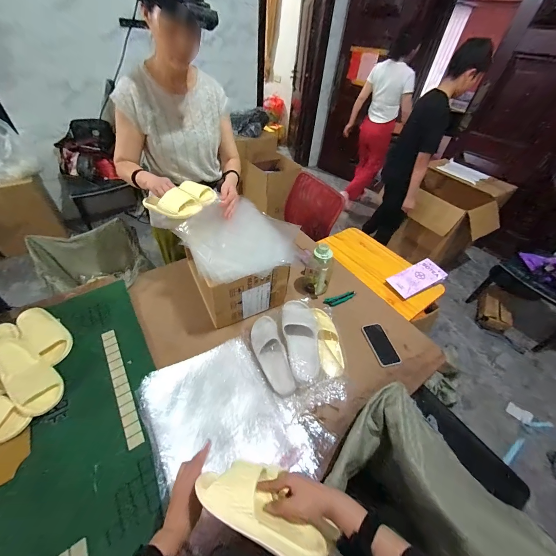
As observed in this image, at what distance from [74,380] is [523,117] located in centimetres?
282.7

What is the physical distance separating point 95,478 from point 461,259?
98.82 inches

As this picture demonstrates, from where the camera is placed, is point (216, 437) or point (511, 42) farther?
point (511, 42)

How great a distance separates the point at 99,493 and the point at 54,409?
0.26m

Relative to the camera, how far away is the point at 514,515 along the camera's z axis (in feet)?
1.80

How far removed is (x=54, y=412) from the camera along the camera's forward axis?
67.0 centimetres

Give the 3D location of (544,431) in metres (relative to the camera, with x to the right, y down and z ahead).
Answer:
(1.246, 0.718, 1.178)

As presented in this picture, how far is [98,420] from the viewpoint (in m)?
0.67

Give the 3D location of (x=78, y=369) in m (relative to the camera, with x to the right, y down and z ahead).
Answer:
(-0.589, 0.269, 0.744)

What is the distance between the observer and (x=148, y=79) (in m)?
0.82

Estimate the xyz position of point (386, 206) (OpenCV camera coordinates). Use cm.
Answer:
(81.7, -53.8, 188.8)

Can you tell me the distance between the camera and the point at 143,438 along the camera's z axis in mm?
647

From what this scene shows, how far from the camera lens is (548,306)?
162.7 centimetres

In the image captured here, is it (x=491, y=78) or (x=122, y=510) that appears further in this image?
(x=491, y=78)

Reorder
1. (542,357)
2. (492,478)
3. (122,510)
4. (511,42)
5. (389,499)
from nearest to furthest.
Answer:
(122,510) < (389,499) < (492,478) < (542,357) < (511,42)

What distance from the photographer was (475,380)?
1418 millimetres

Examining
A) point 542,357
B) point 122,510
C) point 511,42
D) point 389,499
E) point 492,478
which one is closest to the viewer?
point 122,510

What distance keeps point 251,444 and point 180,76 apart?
44.39 inches

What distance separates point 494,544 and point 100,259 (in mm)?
1683

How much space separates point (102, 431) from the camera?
0.66m

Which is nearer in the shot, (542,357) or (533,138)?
(542,357)

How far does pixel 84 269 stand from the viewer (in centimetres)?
127.9

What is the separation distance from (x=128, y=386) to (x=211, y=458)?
0.32 m
